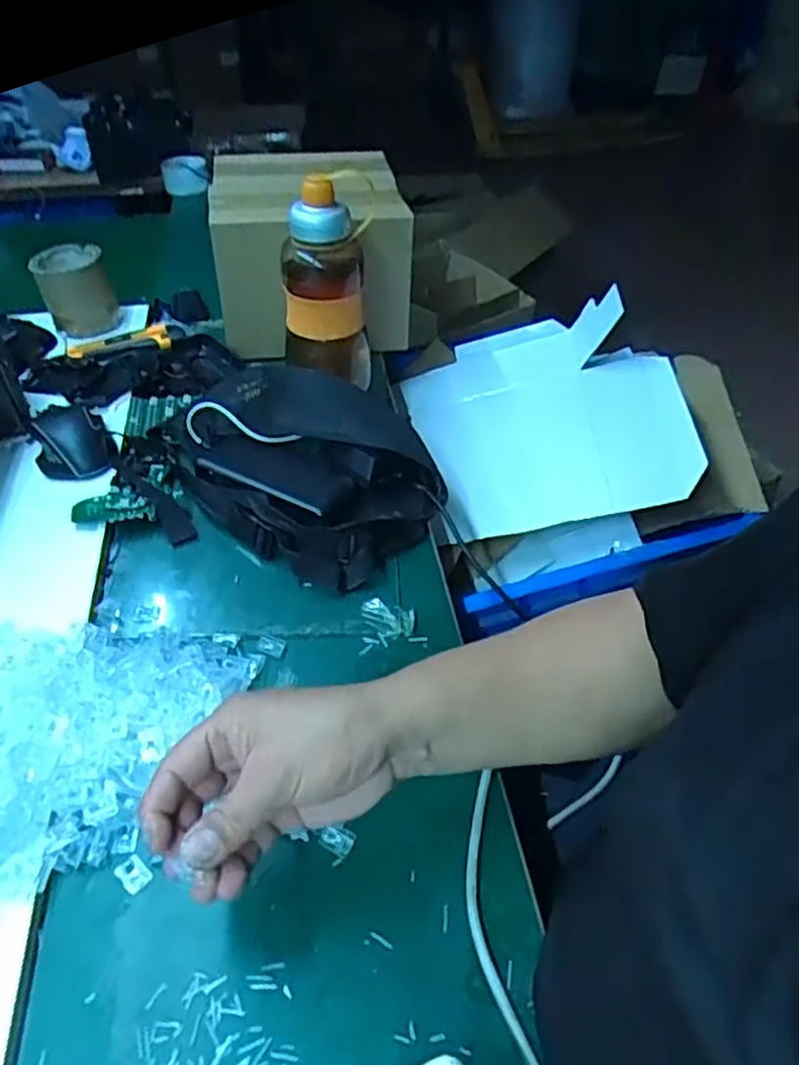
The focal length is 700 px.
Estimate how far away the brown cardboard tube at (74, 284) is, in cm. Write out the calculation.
Opposite edges: (61, 244), (91, 338)
Actual size ~ 12.4 cm
Size in pixels = sqrt((91 - 61)**2 + (338 - 244)**2) = 99 px
Distance from the camera = focal length * actual size / size in pixels = 700 * 12.4 / 99 = 87.7 cm
